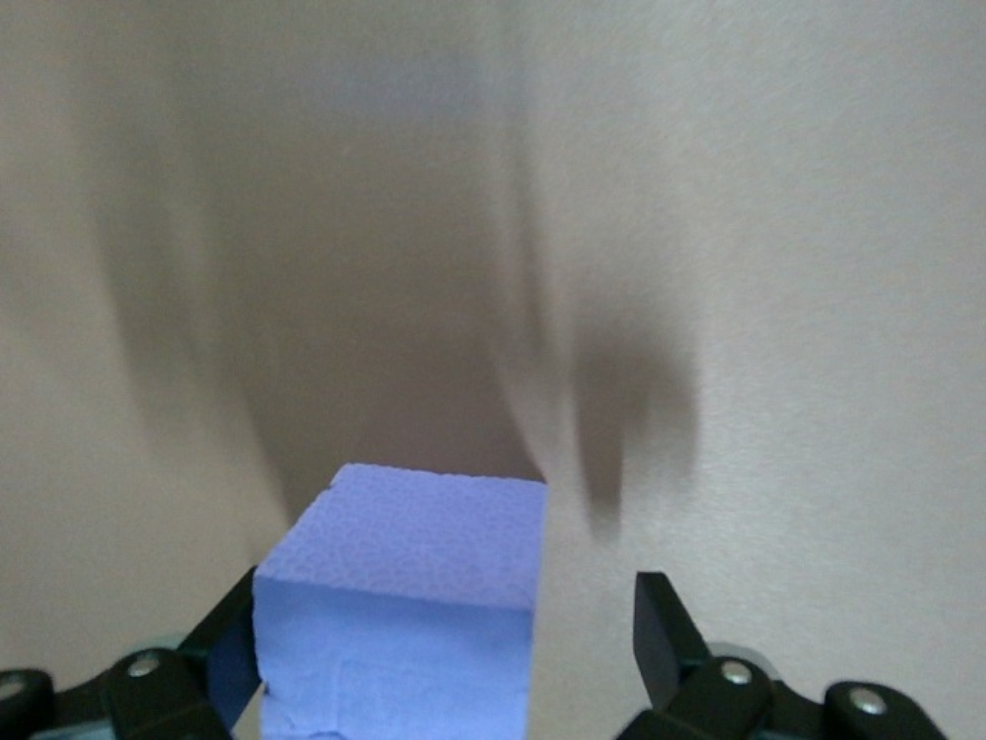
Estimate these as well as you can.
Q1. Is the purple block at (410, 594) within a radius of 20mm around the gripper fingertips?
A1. Nope.

